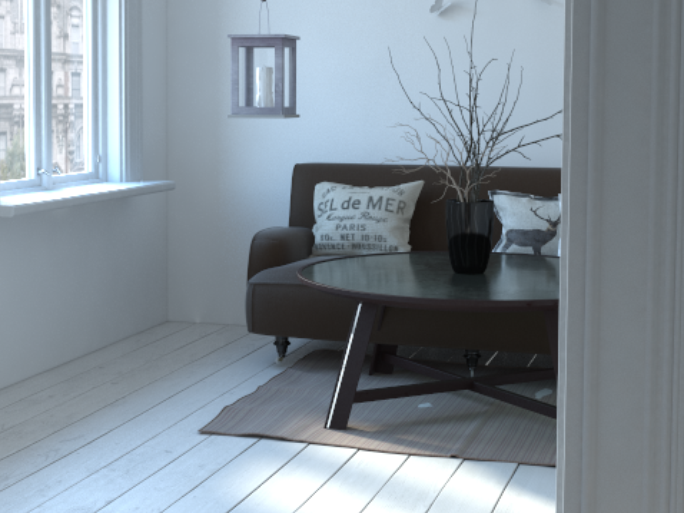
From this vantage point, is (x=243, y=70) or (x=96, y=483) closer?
(x=96, y=483)

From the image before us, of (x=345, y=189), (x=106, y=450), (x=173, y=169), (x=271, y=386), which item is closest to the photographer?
(x=106, y=450)

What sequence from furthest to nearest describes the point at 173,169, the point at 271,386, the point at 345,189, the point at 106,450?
the point at 173,169 > the point at 345,189 > the point at 271,386 > the point at 106,450

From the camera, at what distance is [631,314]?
1878 mm

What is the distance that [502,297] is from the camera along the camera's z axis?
4.18 meters

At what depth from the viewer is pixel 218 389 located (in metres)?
5.03

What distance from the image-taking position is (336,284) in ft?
14.5

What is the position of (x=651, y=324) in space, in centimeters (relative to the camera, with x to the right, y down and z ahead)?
(45, 10, 187)

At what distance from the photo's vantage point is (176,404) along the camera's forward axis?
4.77 metres

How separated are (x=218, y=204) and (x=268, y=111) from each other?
5.34ft

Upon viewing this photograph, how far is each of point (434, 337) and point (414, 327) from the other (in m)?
0.09

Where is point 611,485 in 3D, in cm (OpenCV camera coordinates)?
(40, 34, 192)

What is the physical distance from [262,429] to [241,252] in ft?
6.82

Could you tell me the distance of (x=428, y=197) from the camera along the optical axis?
19.0 feet

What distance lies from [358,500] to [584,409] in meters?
1.86

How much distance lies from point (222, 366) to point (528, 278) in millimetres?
1507

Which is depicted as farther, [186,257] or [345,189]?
[186,257]

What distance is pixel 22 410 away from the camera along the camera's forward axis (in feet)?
15.3

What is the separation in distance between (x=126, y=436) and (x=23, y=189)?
132 cm

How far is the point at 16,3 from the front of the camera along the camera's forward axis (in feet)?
16.7

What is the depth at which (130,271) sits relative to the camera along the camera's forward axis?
608 cm

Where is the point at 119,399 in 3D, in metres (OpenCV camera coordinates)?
(-0.85, 0.54, 4.86)

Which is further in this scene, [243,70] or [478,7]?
[478,7]
